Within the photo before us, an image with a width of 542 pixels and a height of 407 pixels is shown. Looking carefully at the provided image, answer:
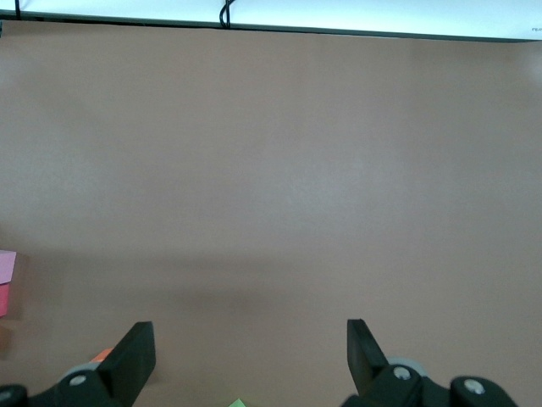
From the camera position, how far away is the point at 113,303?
64.4 cm

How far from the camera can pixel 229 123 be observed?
652mm

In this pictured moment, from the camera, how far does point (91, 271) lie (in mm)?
647

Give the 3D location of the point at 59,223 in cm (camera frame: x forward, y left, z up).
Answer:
(65.2, 42.8, -3.7)

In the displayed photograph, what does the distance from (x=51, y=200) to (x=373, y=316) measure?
0.680 metres

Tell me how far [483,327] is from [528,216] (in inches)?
9.21

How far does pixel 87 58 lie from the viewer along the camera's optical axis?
66.3 centimetres

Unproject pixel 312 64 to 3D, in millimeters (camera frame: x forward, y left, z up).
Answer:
(652, -80, 279)

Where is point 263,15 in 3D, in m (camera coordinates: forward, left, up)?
(0.655, 0.019, 0.380)

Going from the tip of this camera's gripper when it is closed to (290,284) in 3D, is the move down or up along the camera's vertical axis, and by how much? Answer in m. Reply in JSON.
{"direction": "down", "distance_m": 0.095}

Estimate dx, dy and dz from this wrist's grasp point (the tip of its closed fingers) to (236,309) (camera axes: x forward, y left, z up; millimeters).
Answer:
(476, 60, -144)

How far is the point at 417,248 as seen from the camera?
636mm

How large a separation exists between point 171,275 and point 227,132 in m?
0.304

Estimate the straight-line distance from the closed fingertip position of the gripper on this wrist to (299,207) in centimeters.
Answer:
48.7

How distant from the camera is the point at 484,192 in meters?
0.637

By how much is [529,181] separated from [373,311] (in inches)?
15.69

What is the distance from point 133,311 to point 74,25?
593 millimetres

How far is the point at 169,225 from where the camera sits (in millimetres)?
647

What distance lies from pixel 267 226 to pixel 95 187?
35.4 cm

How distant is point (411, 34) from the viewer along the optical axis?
64.8 centimetres

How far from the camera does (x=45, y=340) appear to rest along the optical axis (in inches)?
25.39

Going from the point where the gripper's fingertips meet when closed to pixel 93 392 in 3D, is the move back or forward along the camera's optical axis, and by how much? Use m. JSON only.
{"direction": "back", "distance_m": 0.067}
